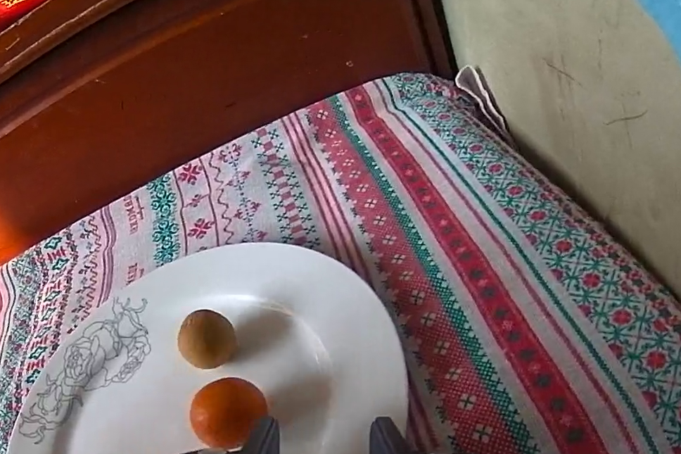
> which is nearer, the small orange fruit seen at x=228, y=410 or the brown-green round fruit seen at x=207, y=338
The small orange fruit is closest.
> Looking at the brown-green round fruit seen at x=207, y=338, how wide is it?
The brown-green round fruit seen at x=207, y=338: about 0.026 m.
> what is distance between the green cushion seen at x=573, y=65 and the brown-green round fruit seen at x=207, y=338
Estimated: 0.197 m.
